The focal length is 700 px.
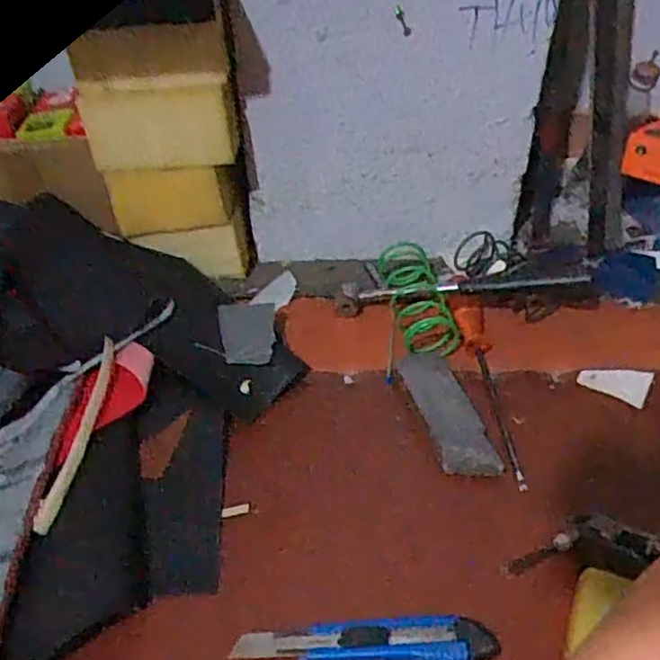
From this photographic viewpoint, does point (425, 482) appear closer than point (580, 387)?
Yes

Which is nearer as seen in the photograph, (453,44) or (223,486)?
(223,486)

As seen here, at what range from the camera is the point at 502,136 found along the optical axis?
2.503 ft

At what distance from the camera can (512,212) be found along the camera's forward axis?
819mm

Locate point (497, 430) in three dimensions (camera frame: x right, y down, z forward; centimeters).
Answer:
(15.1, 9.0, 63.3)

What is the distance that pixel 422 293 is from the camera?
75.0 cm

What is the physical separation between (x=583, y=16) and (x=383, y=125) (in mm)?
250

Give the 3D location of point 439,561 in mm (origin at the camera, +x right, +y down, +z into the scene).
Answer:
(86, 182, 553)

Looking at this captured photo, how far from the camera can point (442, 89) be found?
72.8cm

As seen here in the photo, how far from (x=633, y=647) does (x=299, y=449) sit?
0.37 m

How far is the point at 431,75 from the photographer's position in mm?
721

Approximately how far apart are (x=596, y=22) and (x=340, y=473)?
0.58 meters

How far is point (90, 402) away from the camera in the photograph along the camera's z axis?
0.64 metres

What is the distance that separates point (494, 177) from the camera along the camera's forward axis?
0.79 meters

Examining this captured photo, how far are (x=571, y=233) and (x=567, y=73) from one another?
0.612 ft

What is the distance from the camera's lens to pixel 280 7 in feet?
2.21

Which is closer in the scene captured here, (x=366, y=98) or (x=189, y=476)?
(x=189, y=476)

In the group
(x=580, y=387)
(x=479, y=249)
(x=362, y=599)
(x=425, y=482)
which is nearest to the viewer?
(x=362, y=599)

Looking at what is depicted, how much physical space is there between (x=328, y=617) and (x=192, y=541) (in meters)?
0.13

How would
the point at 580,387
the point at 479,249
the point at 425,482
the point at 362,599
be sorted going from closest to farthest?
1. the point at 362,599
2. the point at 425,482
3. the point at 580,387
4. the point at 479,249

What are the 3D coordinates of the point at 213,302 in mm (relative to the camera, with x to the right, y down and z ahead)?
(-121, -29, 730)

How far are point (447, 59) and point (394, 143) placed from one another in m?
0.10

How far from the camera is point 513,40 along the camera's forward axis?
2.325 ft
